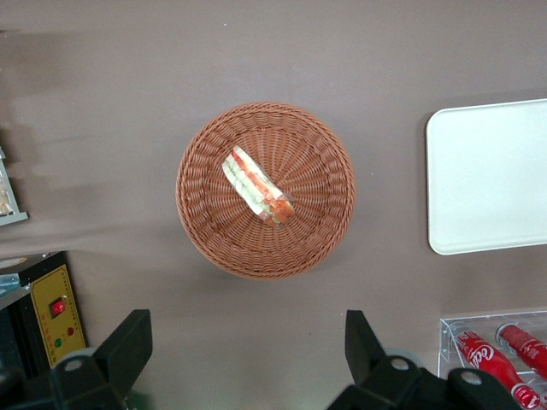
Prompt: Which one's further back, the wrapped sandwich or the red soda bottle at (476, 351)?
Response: The red soda bottle is more distant.

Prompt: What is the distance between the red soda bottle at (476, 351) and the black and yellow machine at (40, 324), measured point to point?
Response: approx 723 millimeters

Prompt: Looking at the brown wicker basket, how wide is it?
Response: 289 millimeters wide.

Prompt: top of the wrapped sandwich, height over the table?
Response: It reaches 132 millimeters.

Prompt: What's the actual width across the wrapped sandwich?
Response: Close to 49 millimeters.

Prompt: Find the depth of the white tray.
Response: It's roughly 595 millimeters from the lens.

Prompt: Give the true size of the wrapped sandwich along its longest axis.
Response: It measures roughly 146 millimeters.

